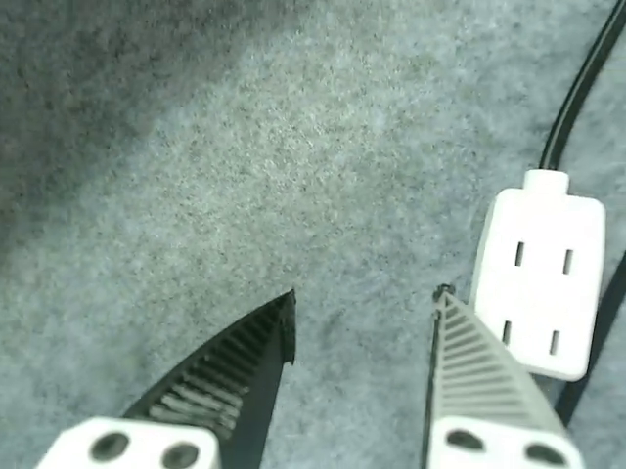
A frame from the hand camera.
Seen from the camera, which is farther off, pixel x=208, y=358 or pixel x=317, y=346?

Pixel x=317, y=346.

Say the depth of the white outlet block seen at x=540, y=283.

About 118 mm.

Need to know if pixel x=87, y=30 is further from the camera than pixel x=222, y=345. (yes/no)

Yes.

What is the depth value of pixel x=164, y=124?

About 173 mm.

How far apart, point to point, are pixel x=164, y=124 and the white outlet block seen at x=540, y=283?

About 142 mm.

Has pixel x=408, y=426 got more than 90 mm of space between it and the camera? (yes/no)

Yes.

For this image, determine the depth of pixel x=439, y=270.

About 144 mm.

